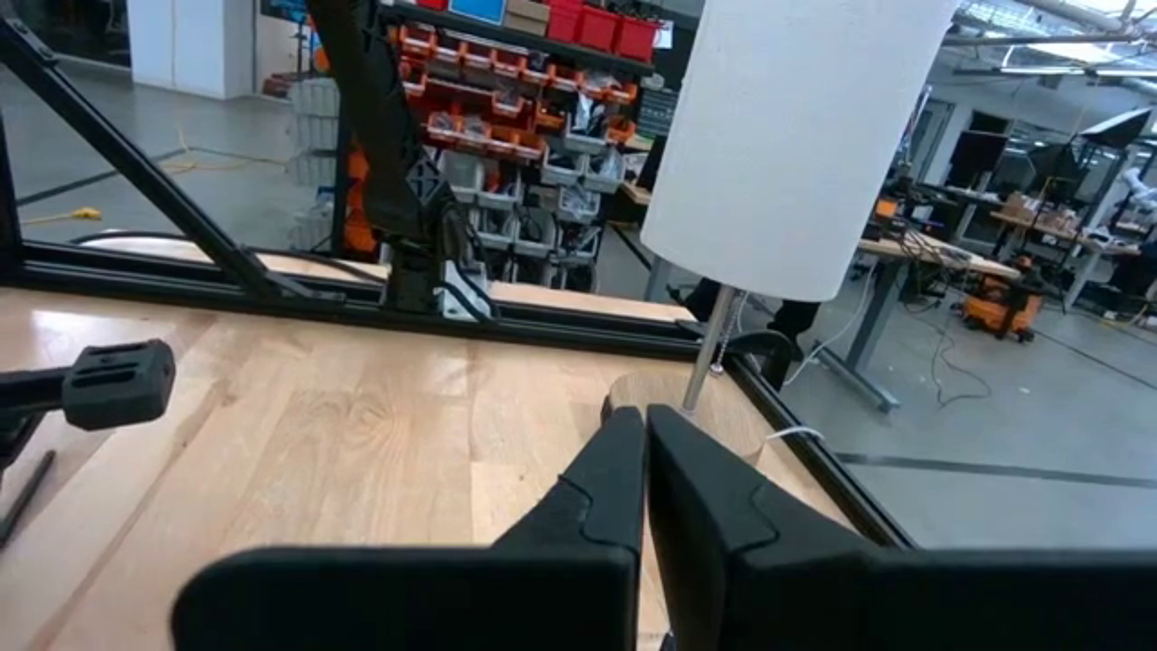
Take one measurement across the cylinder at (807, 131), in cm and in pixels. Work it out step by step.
True size ≈ 14.3 cm
Opposite edges: (683, 90), (890, 159)
Size in the image = √((890 − 683)² + (159 − 90)²) = 218 px
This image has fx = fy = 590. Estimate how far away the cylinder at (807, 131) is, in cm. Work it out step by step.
Depth = focal length × true size / size in the image = 590 × 14.3 / 218 = 38.7 cm
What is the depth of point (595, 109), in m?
2.053
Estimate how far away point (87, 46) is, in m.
4.597
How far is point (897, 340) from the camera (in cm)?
361.7
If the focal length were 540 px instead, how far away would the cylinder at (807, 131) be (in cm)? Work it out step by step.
Depth = focal length × true size / size in the image = 540 × 14.3 / 218 = 35.4 cm
